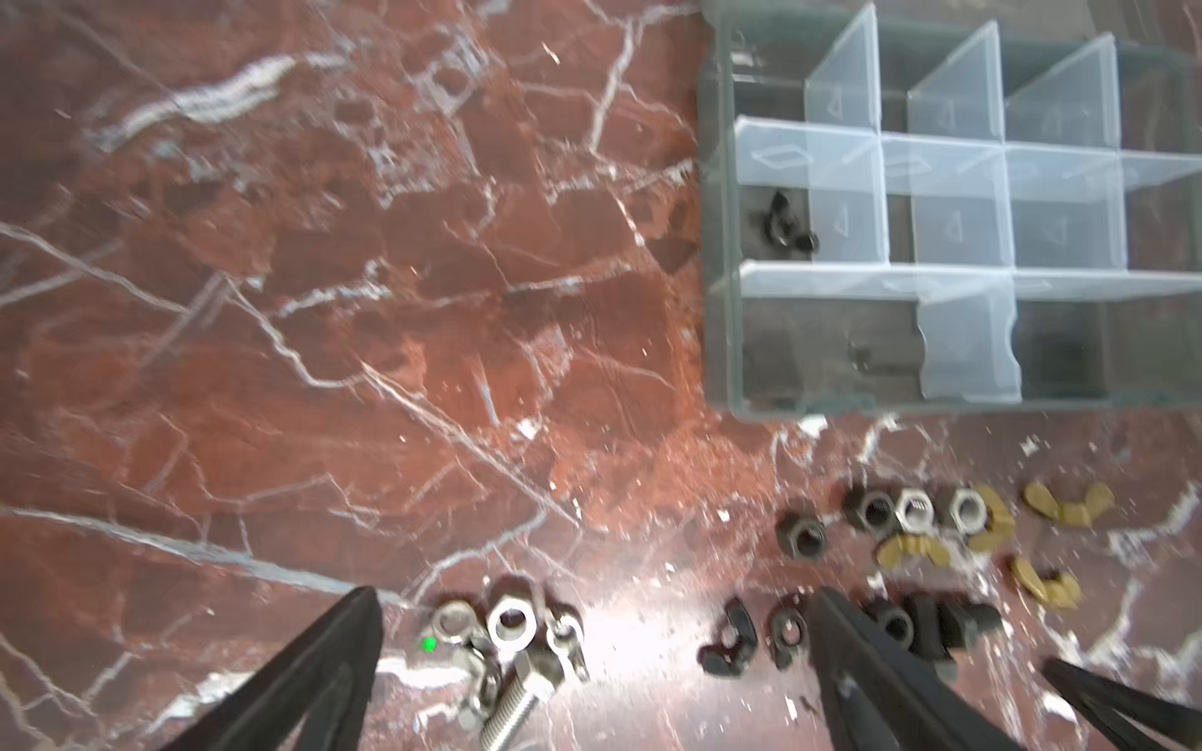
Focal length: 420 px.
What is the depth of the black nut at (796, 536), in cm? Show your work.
True span: about 2.8 cm
Endpoints: (777, 536), (826, 536)
Apparent span = 826 - 777 = 49 px
Distance from the camera = focal length * true span / apparent span = 420 * 2.8 / 49 = 24.0 cm
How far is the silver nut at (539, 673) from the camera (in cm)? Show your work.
True span: about 2.6 cm
Endpoints: (514, 659), (559, 685)
Apparent span = sqrt((559 - 514)^2 + (685 - 659)^2) = 52 px
Distance from the camera = focal length * true span / apparent span = 420 * 2.6 / 52 = 21.0 cm
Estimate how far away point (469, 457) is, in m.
0.229
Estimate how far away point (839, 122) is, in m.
0.232
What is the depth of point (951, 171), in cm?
24.0
